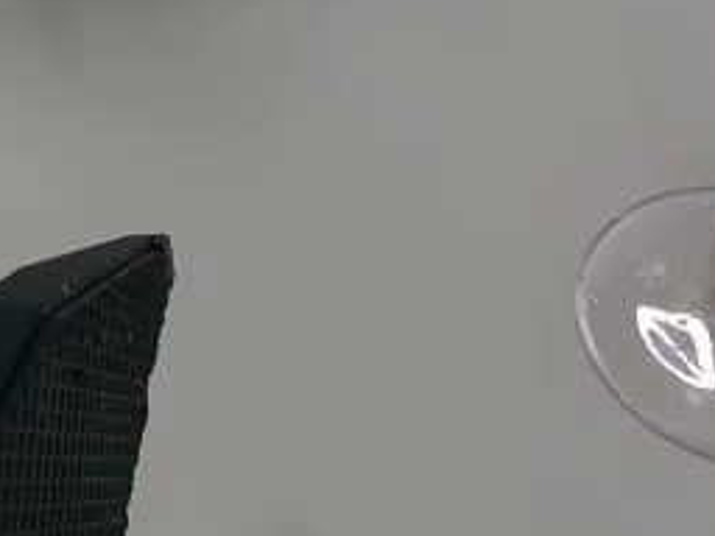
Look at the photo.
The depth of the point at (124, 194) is 24.1 cm.
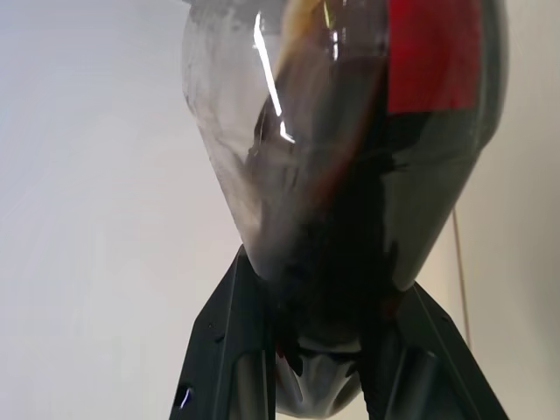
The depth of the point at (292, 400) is 8.4 cm.
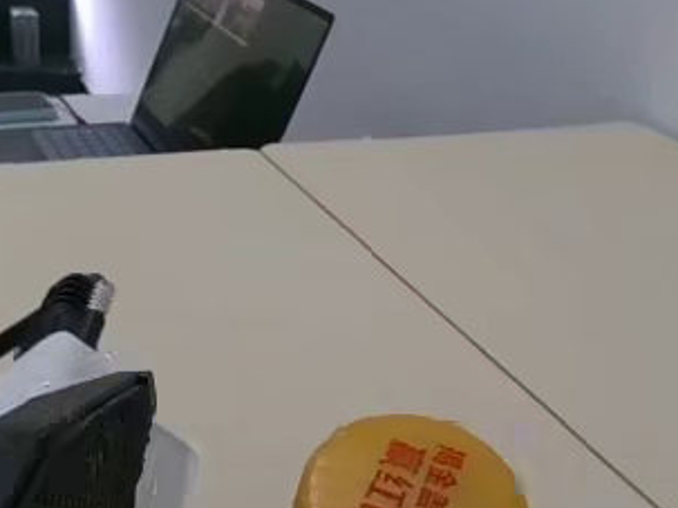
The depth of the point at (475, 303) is 45.5 cm.
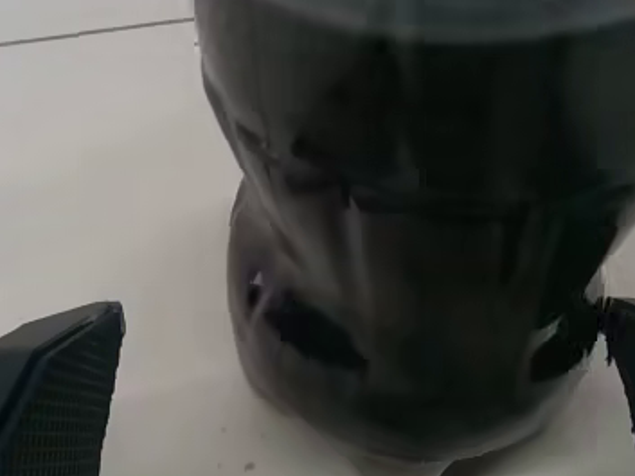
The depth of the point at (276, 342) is 9.1 cm.
